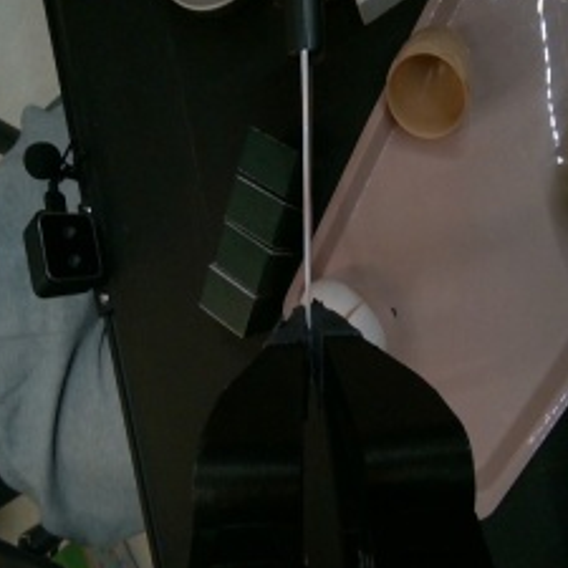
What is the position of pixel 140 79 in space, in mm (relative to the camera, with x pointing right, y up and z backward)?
(-116, 124, -320)

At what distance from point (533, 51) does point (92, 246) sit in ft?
1.048

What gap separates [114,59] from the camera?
331 millimetres

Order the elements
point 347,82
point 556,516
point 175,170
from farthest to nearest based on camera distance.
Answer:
point 175,170 > point 347,82 > point 556,516

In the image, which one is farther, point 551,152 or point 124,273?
point 124,273

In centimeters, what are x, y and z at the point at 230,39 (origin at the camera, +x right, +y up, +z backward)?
(-3.8, 13.3, -28.7)

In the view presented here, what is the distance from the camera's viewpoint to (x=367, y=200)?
9.58 inches

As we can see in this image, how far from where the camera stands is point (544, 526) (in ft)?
0.673

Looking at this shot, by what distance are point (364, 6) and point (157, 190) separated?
0.594 feet

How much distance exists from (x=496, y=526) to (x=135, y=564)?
842mm

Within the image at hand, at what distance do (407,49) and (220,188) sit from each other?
145 mm

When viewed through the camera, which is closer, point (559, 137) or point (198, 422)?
point (559, 137)

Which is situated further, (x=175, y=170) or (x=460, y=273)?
(x=175, y=170)

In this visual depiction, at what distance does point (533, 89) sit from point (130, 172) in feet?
0.932

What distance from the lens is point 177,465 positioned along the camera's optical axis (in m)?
0.311

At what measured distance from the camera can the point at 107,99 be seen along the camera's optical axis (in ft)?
1.096

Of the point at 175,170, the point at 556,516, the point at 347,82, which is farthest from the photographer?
the point at 175,170

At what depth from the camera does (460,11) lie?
225 millimetres

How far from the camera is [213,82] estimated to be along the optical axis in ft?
0.960

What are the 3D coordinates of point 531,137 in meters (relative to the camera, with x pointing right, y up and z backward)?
(0.133, 0.059, -0.209)

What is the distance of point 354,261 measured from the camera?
0.246m

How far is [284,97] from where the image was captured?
0.270 m

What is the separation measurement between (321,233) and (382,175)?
4.5 centimetres
